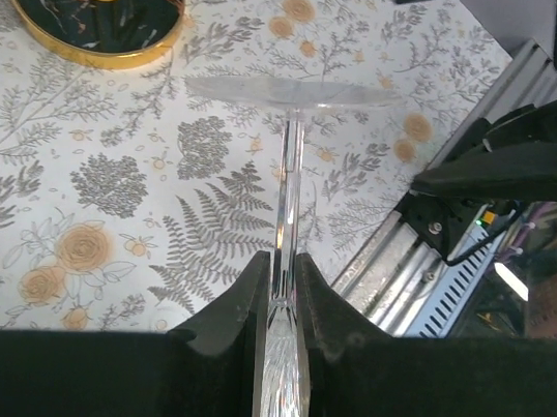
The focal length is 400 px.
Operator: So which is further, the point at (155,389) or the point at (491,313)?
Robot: The point at (491,313).
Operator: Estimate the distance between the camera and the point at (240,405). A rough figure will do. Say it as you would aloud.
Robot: Seven centimetres.
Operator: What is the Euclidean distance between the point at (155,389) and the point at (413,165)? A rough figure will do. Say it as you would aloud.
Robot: Forty-seven centimetres.
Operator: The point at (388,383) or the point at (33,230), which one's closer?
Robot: The point at (388,383).
